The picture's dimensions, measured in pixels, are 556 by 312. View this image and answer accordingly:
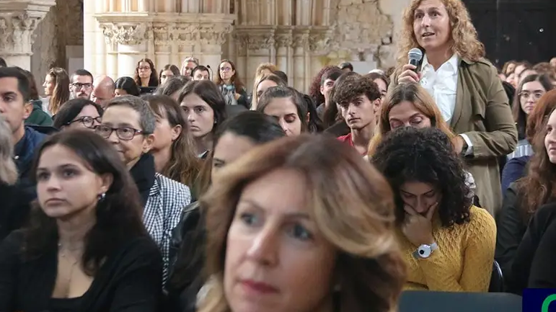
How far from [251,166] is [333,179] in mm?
152

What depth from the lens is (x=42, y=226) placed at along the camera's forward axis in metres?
3.68

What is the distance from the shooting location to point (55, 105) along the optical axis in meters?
9.20

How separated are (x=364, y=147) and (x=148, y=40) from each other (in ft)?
35.3

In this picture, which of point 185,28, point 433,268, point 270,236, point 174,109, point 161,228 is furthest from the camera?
point 185,28

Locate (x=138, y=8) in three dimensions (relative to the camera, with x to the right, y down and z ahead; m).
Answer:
(-1.85, -1.97, 15.91)

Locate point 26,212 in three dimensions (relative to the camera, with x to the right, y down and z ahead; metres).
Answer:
(-0.96, 0.22, 4.62)

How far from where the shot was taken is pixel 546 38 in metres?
21.1

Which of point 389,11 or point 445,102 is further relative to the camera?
point 389,11

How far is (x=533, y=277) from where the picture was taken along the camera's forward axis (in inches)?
132

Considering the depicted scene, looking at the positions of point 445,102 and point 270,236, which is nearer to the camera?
point 270,236

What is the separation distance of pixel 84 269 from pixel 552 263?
137 cm

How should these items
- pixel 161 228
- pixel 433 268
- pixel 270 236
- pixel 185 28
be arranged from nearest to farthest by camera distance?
1. pixel 270 236
2. pixel 433 268
3. pixel 161 228
4. pixel 185 28

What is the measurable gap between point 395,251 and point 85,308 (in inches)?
66.8

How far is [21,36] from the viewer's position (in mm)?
12325

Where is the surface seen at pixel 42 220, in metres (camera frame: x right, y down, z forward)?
(-0.72, 0.20, 3.69)

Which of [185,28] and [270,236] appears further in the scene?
[185,28]

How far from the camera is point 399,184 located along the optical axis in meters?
3.93

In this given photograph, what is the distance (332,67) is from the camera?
28.6 feet

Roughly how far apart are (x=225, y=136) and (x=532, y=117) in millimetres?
2313

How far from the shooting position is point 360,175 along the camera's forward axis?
6.58ft

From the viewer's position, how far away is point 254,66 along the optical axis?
20.5 m

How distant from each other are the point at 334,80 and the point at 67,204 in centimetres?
476
